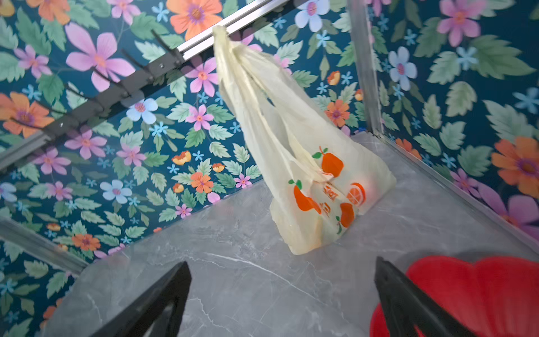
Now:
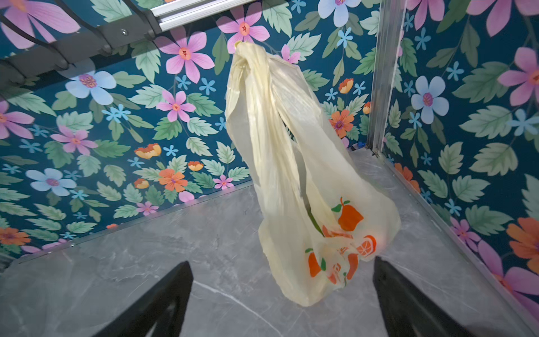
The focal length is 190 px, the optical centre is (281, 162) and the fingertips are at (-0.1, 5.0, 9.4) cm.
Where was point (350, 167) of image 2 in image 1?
[321, 118]
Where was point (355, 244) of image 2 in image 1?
[343, 191]
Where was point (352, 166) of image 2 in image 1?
[324, 120]
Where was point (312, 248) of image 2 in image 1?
[293, 179]
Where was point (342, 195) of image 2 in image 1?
[321, 144]
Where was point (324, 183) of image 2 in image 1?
[301, 133]
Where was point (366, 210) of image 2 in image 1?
[347, 158]
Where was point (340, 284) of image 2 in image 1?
[334, 226]
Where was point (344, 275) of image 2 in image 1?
[337, 219]
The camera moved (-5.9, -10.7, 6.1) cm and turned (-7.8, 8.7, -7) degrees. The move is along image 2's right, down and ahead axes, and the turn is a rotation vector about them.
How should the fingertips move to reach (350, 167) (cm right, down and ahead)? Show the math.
In image 1: (321, 118)
Lens distortion: small
Without the rotation = (321, 118) rotated by (7.8, -8.7, 7) degrees = (299, 95)
Shift in y = 95 - 167 = -72 px
Pixels from centre = 95 - 162 = -67 px
Depth = (focal length * move down - pixels from centre * move ahead) / shift = (190 * (-10.7) - (-67) * 6.1) / (-72) = (-2033 - (-408.7)) / (-72) = -1624.3 / (-72) = 22.6 cm
Right of the camera = (x - centre x) * depth / focal length = (350 - 281) * 22.6 / 190 = 8.2 cm
Down from the camera = (y - centre y) * depth / focal length = (167 - 162) * 22.6 / 190 = 0.6 cm
Offset = (right, down, depth) - fingertips = (8.2, 0.6, 22.6) - (-0.1, 5.0, 9.4) = (8.3, -4.4, 13.2) cm
Is that point where the fingertips would close? no
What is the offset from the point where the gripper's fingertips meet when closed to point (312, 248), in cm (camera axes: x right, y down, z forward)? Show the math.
In image 1: (293, 179)
Lens distortion: small
Without the rotation = (293, 179) rotated by (7.8, -8.7, 7) degrees = (264, 153)
Shift in y = 153 - 248 = -95 px
Pixels from centre = 153 - 162 = -9 px
Depth = (focal length * move down - pixels from centre * move ahead) / shift = (190 * (-10.7) - (-9) * 6.1) / (-95) = (-2033 - (-54.9)) / (-95) = -1978.1 / (-95) = 20.8 cm
Right of the camera ≈ 3.4 cm
Down from the camera ≈ 8.8 cm
Offset = (right, down, depth) - fingertips = (3.4, 8.8, 20.8) - (-0.1, 5.0, 9.4) = (3.5, 3.8, 11.4) cm
Is that point where the fingertips would close? no
